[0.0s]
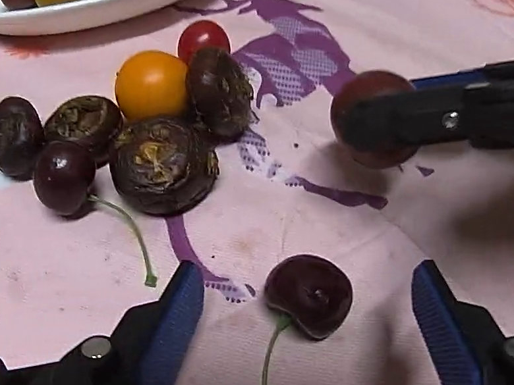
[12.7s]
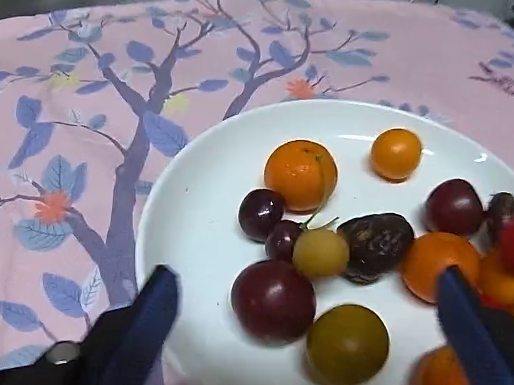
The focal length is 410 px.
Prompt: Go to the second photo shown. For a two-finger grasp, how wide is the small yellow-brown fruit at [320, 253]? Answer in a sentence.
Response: A grasp on the small yellow-brown fruit at [320, 253] requires a jaw opening of about 2.7 cm.

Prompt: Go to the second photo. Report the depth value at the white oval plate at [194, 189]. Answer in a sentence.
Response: Along the camera's viewing axis, the white oval plate at [194, 189] is 23.9 cm out.

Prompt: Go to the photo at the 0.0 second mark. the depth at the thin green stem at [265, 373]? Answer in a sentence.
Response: The camera's distance to the thin green stem at [265, 373] comes out to 12.3 cm.

